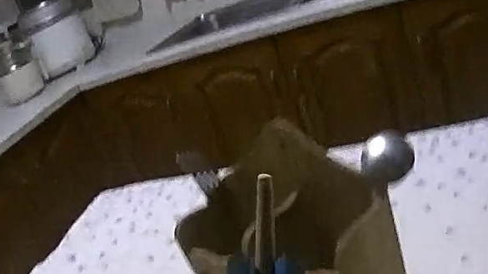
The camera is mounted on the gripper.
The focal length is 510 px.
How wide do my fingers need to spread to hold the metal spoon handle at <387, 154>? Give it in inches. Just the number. 1.4
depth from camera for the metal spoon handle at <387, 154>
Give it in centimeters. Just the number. 31.8
